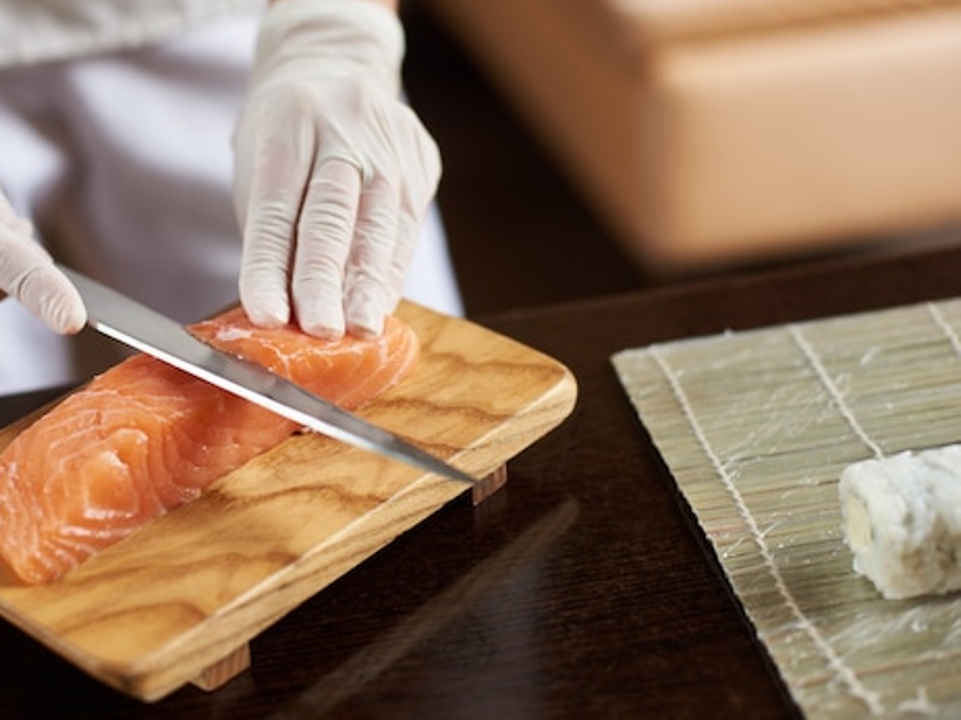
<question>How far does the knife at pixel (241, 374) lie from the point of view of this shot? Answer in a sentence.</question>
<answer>I'd estimate 0.839m.</answer>
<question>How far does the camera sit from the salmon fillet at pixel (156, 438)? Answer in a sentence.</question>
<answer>Its depth is about 0.816m.</answer>
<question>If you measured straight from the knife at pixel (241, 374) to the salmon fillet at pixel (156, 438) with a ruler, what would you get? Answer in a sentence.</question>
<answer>It comes to 0.044m.</answer>
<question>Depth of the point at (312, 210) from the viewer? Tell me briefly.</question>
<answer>Approximately 0.930m.</answer>
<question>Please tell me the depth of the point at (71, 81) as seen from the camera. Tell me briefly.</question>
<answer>1.105m or so.</answer>
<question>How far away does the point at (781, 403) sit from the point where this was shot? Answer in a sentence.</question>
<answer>That's 0.882m.</answer>
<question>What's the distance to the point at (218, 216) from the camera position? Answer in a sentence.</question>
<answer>Its depth is about 1.119m.</answer>
